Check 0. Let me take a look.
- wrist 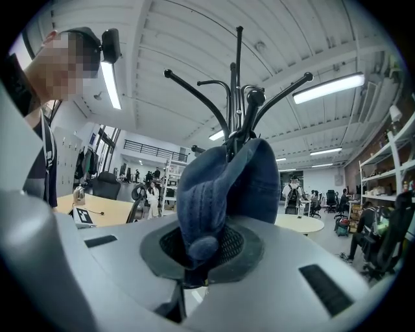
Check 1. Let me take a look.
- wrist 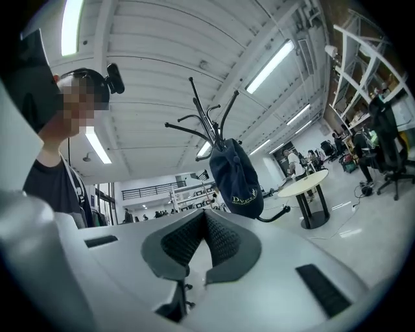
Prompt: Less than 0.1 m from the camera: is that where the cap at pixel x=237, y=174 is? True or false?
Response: false

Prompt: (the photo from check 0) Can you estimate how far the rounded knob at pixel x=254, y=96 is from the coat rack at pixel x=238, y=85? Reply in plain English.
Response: The straight-line distance between the coat rack at pixel x=238, y=85 and the rounded knob at pixel x=254, y=96 is 0.2 m.

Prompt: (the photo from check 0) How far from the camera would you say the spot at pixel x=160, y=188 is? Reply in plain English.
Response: Relative to the camera, the spot at pixel x=160, y=188 sits at a depth of 3.2 m.

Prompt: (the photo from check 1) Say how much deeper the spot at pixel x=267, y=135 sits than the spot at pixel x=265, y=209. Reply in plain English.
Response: The spot at pixel x=267, y=135 is more remote from the camera than the spot at pixel x=265, y=209 by 1.3 m.

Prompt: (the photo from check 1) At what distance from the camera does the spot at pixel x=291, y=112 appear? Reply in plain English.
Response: The spot at pixel x=291, y=112 is at a depth of 3.0 m.

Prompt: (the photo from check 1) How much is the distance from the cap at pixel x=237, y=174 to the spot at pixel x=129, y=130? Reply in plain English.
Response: The estimated distance from the spot at pixel x=129, y=130 to the cap at pixel x=237, y=174 is 2.3 m.

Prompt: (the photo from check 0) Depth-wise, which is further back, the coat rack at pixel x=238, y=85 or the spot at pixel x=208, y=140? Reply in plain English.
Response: For the coat rack at pixel x=238, y=85 versus the spot at pixel x=208, y=140, the deeper object is the spot at pixel x=208, y=140.

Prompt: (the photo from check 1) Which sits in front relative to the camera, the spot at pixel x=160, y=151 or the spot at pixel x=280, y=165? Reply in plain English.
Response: Comparing the spot at pixel x=160, y=151 with the spot at pixel x=280, y=165, the nearer to the camera is the spot at pixel x=160, y=151.

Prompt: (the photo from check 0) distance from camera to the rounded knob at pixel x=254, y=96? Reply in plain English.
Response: The rounded knob at pixel x=254, y=96 appears at a camera distance of 0.1 m.

